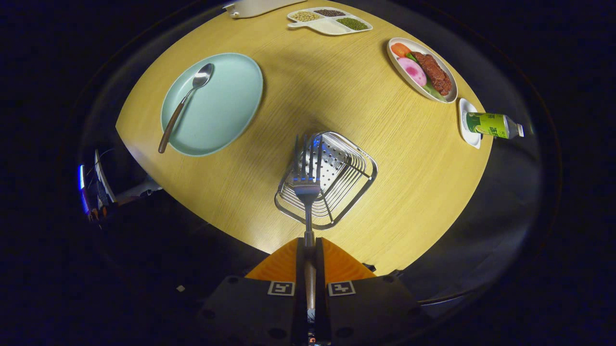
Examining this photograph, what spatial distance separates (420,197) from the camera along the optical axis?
0.266 meters

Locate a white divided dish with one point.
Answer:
[332, 26]

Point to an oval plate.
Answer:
(445, 96)

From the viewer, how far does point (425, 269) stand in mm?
347

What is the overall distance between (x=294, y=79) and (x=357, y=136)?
0.481ft

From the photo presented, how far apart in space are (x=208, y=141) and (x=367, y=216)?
0.314 metres

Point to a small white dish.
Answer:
[467, 132]

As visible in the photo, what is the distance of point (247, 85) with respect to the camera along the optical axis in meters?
0.188

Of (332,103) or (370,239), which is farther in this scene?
(370,239)

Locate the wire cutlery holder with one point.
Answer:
(337, 185)

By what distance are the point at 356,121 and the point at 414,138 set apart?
0.117m

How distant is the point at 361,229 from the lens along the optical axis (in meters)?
0.276

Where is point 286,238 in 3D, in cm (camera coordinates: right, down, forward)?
(-4.9, 12.6, 27.4)

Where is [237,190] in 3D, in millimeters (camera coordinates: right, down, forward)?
(-126, 21, 245)

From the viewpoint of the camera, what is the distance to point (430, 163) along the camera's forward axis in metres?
0.247

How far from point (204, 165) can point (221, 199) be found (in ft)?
0.255

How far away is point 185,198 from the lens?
24.4 centimetres

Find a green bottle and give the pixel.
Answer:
(493, 125)

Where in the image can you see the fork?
(306, 180)

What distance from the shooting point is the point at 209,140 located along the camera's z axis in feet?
0.691

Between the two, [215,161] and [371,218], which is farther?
[371,218]

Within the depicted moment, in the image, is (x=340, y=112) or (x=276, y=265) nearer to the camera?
(x=276, y=265)

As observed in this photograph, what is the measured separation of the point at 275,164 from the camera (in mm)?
237
